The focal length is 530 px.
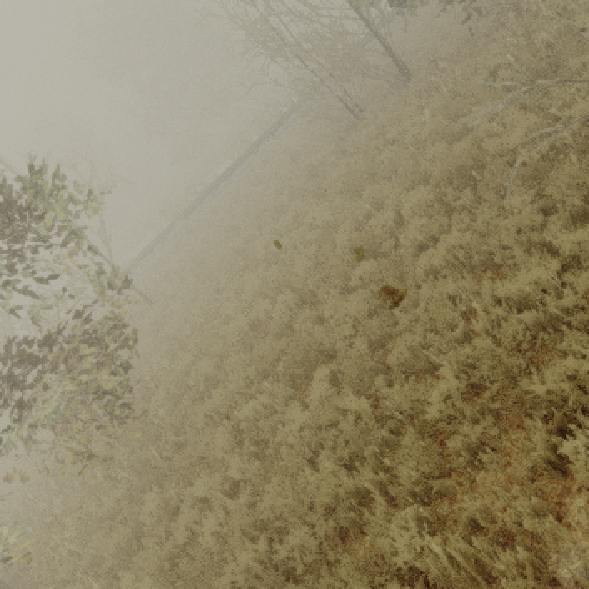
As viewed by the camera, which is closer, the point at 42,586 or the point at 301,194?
the point at 42,586

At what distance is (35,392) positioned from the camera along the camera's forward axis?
26.8 ft

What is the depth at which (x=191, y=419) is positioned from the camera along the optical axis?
9944 mm

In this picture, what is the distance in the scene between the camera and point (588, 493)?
4.95 meters

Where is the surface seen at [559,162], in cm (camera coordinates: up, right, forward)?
(201, 386, 830)

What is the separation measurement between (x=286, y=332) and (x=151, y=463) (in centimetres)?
365

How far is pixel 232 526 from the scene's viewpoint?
710cm

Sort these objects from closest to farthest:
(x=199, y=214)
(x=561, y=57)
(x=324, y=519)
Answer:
(x=324, y=519)
(x=561, y=57)
(x=199, y=214)

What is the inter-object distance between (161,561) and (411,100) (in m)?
11.4

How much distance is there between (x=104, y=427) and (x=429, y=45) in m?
14.7

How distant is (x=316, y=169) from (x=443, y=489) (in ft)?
39.3

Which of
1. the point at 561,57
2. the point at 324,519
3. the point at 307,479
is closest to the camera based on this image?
the point at 324,519

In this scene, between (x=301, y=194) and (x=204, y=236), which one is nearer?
(x=301, y=194)

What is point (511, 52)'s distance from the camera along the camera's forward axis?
35.9 ft

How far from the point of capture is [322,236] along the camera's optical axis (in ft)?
38.8

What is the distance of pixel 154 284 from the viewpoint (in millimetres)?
21483

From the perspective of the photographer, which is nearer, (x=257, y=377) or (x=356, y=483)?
(x=356, y=483)

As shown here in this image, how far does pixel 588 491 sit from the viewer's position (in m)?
4.96

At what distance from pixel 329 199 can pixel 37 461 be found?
38.5ft

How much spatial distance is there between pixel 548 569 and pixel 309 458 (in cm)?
302
